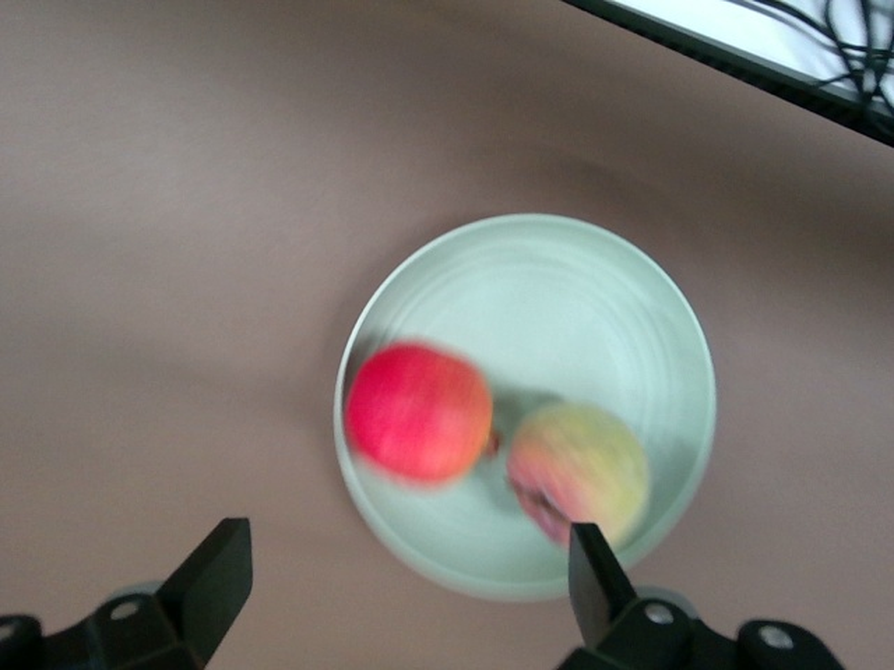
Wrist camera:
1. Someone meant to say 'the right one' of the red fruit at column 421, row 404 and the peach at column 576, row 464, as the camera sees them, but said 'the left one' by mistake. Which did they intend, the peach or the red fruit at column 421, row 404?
The peach
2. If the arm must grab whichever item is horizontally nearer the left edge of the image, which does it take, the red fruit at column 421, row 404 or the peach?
The red fruit
